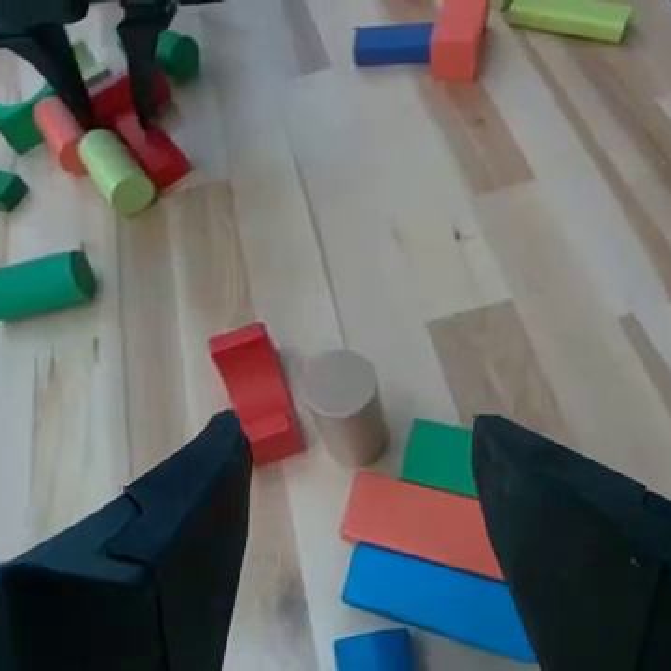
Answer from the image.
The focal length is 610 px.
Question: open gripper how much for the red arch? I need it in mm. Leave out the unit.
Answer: 30

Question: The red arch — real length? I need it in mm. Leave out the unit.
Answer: 65

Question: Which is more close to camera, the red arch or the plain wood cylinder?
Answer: plain wood cylinder

